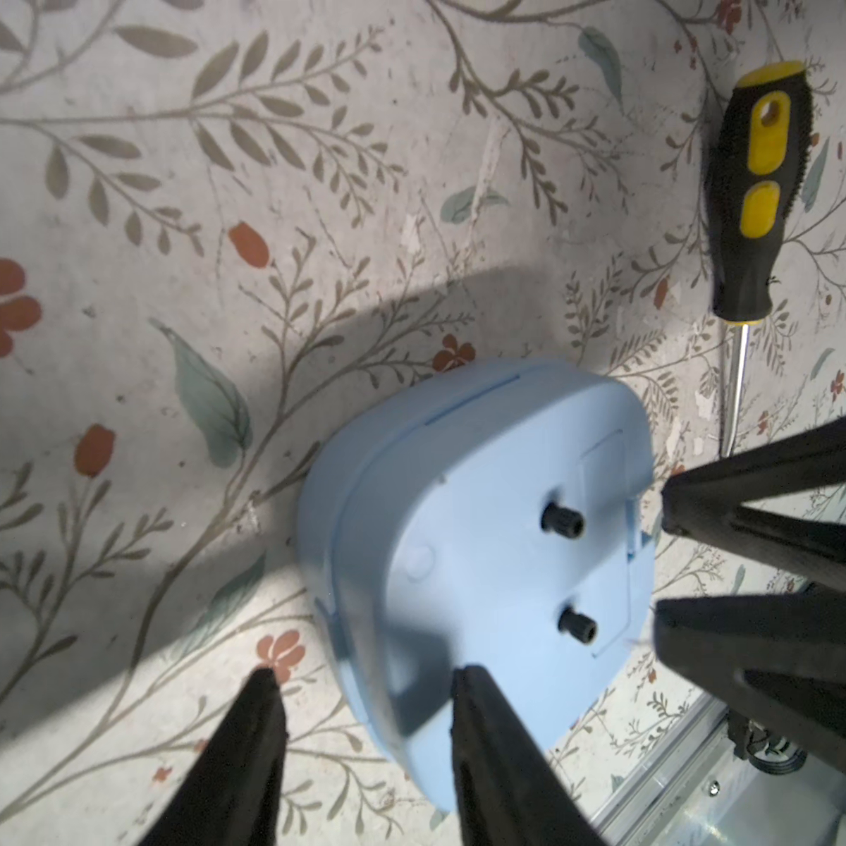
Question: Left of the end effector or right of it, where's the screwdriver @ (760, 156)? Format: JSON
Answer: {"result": "right"}

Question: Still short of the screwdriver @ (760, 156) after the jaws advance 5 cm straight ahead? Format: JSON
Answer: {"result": true}

